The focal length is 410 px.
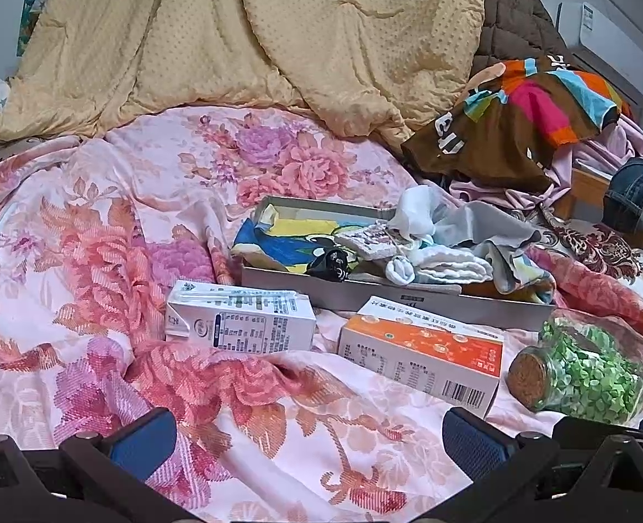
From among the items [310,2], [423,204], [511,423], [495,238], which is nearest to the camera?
[511,423]

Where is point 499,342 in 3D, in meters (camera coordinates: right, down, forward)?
(0.149, 0.065, 0.318)

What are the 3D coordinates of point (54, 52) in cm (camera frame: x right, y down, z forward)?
(-66.8, -56.2, 79.7)

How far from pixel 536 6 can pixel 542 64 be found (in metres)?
0.37

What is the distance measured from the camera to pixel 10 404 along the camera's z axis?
0.14 meters

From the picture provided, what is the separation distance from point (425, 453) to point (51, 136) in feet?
2.57

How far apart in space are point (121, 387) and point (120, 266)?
0.15m

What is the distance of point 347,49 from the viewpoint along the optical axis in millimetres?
1037

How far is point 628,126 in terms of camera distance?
0.76 meters

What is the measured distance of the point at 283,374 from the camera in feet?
0.89

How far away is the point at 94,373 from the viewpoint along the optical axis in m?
0.19

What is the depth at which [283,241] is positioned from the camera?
0.55 metres

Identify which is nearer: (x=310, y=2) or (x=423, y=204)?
(x=423, y=204)

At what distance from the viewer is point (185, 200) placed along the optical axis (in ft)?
1.77

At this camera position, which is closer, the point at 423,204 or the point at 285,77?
the point at 423,204

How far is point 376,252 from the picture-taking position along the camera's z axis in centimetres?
39.1

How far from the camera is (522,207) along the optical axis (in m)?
0.71

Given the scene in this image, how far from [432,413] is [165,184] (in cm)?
53.0

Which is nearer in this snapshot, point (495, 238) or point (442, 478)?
point (442, 478)

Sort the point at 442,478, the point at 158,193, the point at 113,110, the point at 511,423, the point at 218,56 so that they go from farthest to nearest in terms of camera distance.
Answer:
the point at 218,56 → the point at 113,110 → the point at 158,193 → the point at 511,423 → the point at 442,478

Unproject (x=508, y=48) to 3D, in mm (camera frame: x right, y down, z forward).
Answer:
(472, -554, 875)

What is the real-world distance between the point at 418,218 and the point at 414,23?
2.688 feet

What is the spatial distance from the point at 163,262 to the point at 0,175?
0.21m
